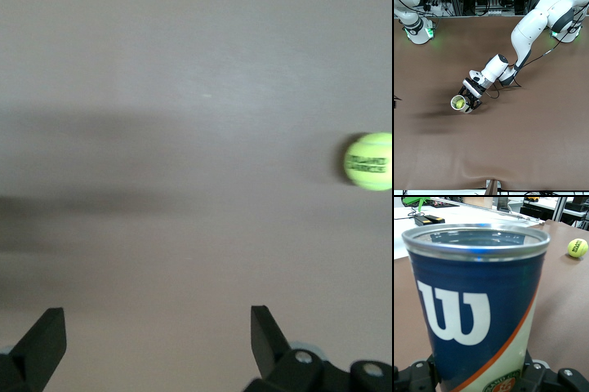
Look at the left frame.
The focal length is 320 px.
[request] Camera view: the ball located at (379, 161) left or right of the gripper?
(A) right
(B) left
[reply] (A)
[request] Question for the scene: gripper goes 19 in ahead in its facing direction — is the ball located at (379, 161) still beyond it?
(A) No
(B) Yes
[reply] (A)
